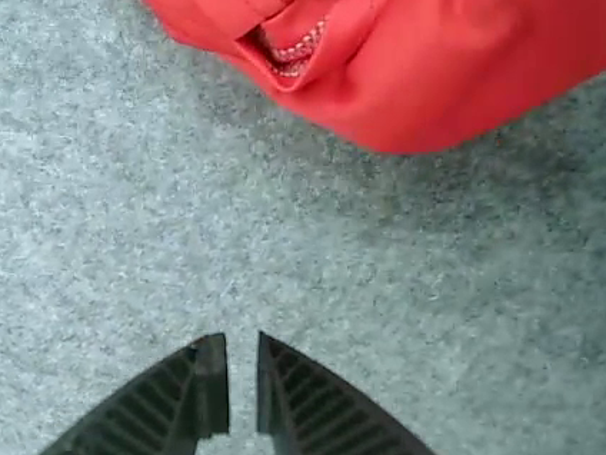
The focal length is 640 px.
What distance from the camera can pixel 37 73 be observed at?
0.204 meters

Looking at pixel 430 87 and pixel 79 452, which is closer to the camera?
pixel 79 452

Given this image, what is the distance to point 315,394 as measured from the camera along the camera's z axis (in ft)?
0.373

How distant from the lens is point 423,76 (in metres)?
0.162

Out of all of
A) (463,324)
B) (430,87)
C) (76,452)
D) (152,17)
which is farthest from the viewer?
(463,324)

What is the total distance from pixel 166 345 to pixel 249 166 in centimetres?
7.0

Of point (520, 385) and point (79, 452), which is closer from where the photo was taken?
point (79, 452)

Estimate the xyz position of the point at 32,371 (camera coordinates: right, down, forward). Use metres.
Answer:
(-0.097, 0.052, 0.226)

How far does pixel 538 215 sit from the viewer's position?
21.5 centimetres

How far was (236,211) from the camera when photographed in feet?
0.701

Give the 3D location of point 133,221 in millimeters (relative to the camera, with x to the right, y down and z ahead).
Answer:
(-57, -2, 214)

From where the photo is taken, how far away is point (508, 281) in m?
0.219

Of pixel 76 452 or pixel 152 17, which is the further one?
pixel 152 17

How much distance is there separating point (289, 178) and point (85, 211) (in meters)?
0.070

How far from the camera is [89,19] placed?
20.1cm

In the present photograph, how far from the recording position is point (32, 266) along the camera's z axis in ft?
0.714

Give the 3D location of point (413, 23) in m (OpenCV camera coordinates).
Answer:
(0.026, -0.048, 0.157)

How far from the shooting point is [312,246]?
0.710 feet

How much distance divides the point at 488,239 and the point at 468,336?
0.111 ft

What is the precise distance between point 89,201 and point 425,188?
111mm

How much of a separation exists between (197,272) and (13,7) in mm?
102

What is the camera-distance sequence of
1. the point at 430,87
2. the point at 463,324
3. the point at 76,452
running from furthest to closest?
the point at 463,324 > the point at 430,87 > the point at 76,452

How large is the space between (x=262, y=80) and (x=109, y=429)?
0.407 feet
